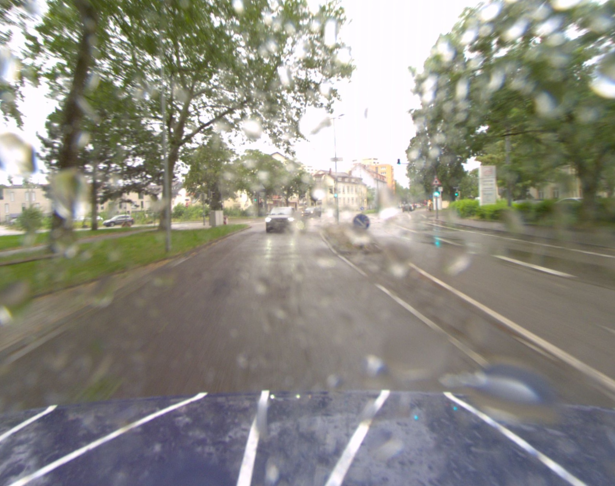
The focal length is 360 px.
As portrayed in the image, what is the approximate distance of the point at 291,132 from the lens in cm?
2360

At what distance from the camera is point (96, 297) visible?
676cm

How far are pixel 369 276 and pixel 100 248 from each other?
10749 millimetres

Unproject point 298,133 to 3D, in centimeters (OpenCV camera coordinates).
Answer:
(-75, -721, 2288)

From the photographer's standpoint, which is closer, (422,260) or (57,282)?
(57,282)

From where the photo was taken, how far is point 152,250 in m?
12.6

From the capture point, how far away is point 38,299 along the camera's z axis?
612 centimetres

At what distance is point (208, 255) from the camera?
1265cm

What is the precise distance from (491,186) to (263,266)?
26175mm

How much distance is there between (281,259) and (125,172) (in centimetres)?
1839

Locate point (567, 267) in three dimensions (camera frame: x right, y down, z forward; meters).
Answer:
(6.84, 0.59, 10.52)

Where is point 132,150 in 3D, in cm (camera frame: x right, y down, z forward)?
(-1287, -673, 2404)

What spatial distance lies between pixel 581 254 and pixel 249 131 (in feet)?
62.3

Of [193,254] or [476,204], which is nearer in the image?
[193,254]

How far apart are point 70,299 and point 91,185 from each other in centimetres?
2405

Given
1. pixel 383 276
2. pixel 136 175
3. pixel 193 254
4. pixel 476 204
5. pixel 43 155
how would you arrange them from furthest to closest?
pixel 476 204, pixel 136 175, pixel 43 155, pixel 193 254, pixel 383 276

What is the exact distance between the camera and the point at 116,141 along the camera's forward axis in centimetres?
1887

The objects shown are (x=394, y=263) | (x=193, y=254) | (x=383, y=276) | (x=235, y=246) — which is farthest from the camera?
(x=235, y=246)

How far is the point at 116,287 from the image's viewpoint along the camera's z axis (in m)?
7.57

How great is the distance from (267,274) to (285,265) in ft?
4.87

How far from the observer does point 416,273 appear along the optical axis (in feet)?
30.9

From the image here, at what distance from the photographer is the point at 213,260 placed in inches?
454

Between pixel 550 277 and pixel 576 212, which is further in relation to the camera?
pixel 576 212
